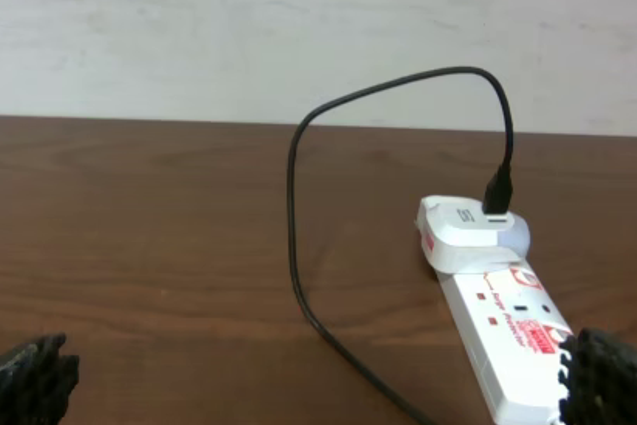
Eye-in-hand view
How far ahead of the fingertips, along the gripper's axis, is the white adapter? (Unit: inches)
6.6
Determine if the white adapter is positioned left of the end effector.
no
